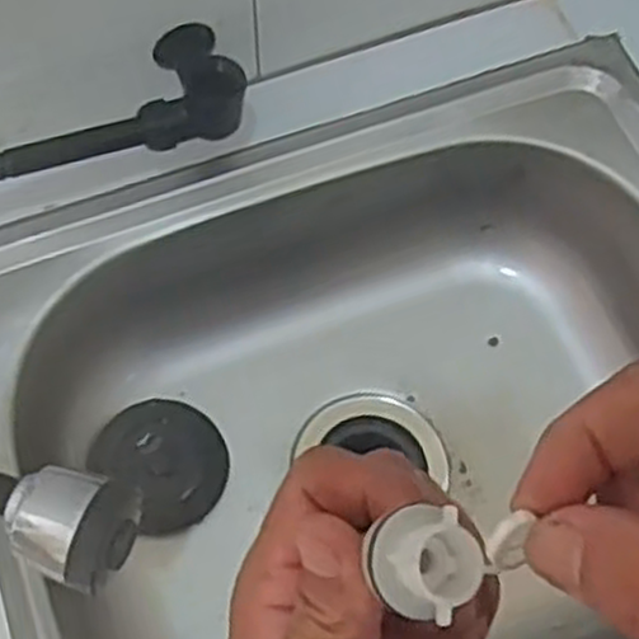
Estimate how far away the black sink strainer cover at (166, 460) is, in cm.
66.4
